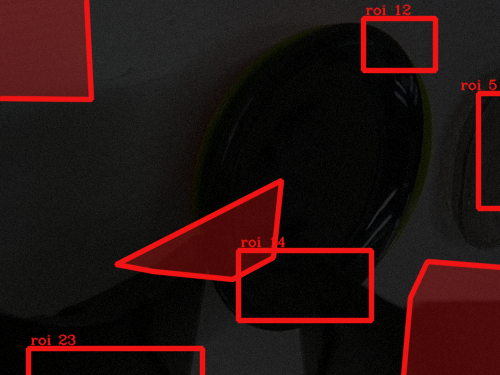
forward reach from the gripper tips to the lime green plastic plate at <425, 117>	0.09 meters
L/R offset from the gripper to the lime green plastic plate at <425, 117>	0.10 meters right
